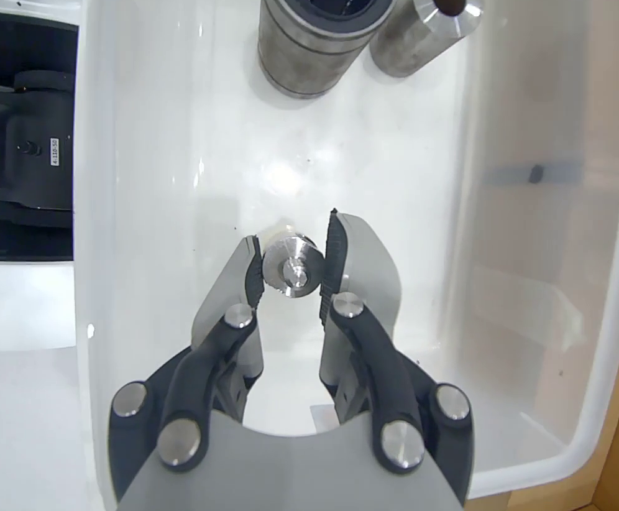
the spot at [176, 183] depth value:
16.2 cm.
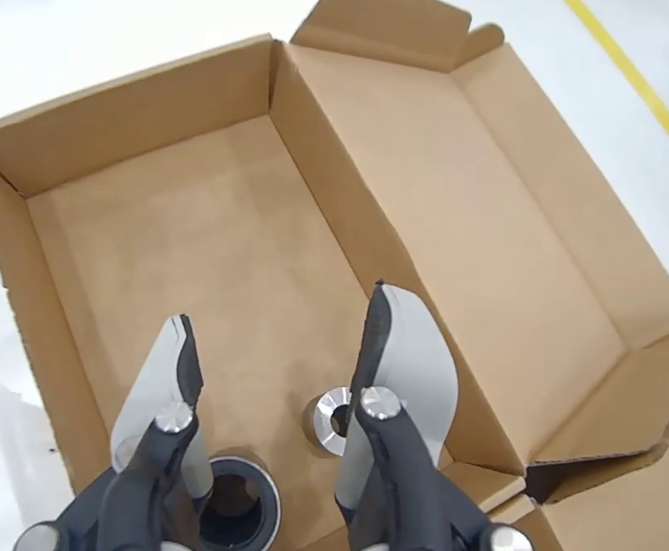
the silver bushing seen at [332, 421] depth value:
21.4 cm.
